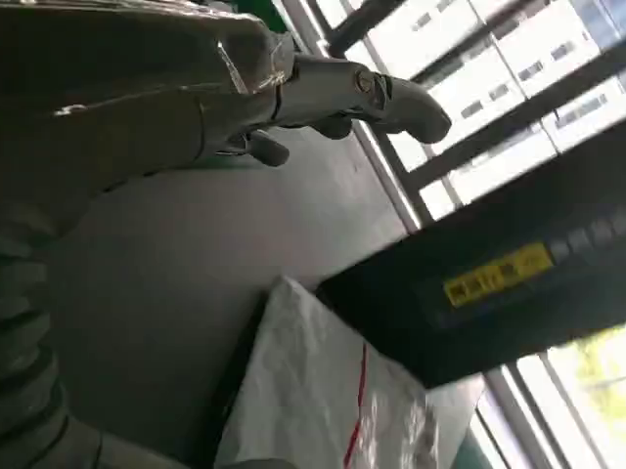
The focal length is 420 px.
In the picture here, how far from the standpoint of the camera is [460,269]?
1.195ft

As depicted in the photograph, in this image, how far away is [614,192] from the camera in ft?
0.953

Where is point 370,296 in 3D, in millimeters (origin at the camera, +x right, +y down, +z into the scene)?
(58, 63, 421)

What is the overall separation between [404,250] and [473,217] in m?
0.074

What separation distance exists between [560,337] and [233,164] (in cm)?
33.9

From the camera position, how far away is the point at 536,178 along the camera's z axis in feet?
1.051

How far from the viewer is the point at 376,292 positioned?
416 mm

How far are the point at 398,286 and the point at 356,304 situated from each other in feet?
0.173

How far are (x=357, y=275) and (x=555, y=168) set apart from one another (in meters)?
0.206

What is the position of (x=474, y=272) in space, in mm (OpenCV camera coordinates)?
(142, 33, 357)

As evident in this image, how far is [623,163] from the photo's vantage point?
11.25 inches

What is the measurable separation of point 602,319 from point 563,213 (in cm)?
8.7

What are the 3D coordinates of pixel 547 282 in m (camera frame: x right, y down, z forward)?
(0.190, 0.039, 0.324)

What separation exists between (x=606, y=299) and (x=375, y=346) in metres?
0.213

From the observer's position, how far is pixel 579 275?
31.0 centimetres

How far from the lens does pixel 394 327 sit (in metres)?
0.408

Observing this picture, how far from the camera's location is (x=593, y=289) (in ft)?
1.004

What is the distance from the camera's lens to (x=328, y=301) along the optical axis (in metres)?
0.444
